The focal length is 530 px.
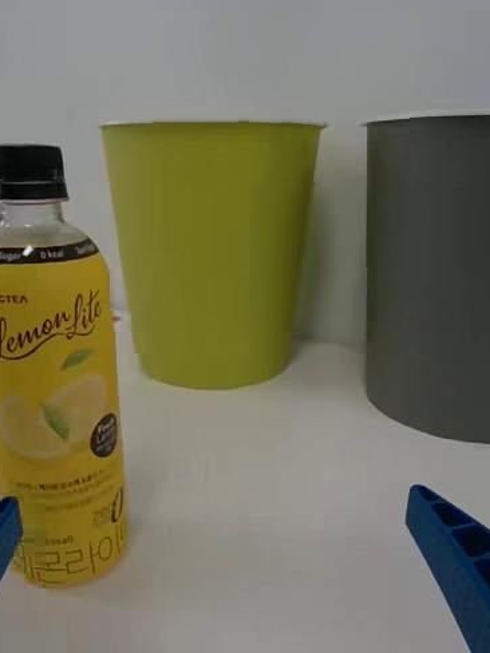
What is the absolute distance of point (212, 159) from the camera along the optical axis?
0.405 meters

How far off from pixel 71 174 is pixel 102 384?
1.786ft

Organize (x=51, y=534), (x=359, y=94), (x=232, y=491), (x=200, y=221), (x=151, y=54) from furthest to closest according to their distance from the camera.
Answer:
(x=151, y=54) > (x=359, y=94) > (x=200, y=221) > (x=232, y=491) > (x=51, y=534)

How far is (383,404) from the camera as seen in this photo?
44.1 centimetres

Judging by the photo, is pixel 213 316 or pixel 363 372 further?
pixel 363 372

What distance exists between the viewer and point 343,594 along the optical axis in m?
0.253

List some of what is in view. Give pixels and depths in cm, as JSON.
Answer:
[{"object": "yellow-labelled bottle", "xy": [47, 365], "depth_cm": 21.3}, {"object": "light green bin", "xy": [214, 253], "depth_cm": 43.6}, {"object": "gray bin", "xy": [457, 273], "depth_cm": 36.2}]

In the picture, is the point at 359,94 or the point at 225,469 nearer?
the point at 225,469

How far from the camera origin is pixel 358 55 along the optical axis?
514 mm

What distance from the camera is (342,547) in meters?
0.285

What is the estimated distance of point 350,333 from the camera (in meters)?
0.602

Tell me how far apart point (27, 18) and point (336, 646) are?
0.750 m

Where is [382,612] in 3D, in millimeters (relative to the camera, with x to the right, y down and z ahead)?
(65, 136, 244)

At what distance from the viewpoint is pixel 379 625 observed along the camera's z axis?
237 millimetres

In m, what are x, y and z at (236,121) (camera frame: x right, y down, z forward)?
(-0.007, -0.152, 0.396)

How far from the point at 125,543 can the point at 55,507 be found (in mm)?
60

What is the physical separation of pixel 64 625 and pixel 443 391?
295 mm

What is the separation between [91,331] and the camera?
8.76 inches
